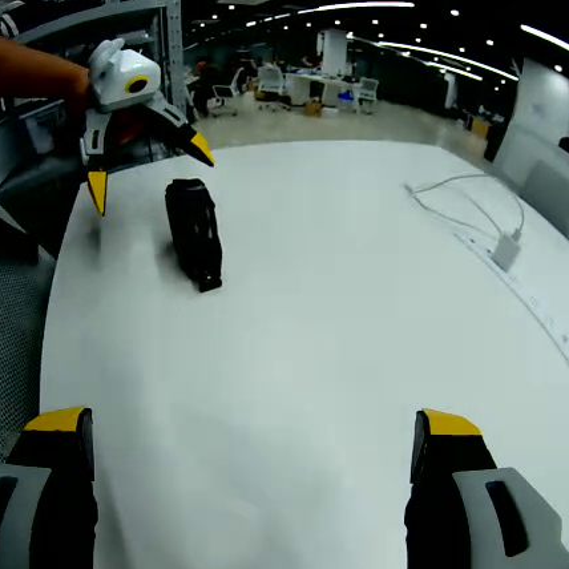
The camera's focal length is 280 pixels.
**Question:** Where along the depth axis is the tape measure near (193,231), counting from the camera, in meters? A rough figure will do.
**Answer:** 0.26

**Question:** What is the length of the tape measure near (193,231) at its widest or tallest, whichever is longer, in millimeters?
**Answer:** 114

